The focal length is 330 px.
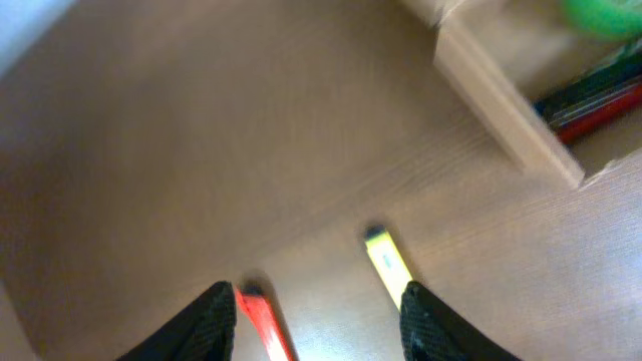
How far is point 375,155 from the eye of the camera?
0.328 meters

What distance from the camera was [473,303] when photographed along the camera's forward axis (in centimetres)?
31.6

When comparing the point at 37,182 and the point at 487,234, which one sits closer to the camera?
the point at 487,234

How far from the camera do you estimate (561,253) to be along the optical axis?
0.950 ft

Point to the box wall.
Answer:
[502, 110]

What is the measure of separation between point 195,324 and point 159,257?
0.410 meters

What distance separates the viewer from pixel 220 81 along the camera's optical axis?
14.63 inches

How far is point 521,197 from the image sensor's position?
29.4 cm

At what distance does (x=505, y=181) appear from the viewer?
29.6cm

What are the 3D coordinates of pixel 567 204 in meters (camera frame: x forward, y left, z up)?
(0.284, -0.216, -0.020)

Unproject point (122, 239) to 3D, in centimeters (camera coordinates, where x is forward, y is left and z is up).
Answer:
(44.2, 27.2, -7.9)

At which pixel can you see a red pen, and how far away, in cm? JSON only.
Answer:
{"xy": [263, 321], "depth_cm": 37.5}

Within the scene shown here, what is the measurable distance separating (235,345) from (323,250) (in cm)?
17.8

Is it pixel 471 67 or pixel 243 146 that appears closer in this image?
pixel 471 67

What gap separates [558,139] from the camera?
265 millimetres

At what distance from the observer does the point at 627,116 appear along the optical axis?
0.800 feet

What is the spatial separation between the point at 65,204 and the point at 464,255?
534mm

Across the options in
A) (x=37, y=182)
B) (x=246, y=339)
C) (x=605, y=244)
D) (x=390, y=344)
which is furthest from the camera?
(x=37, y=182)

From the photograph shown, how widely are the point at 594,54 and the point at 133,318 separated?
23.66 inches
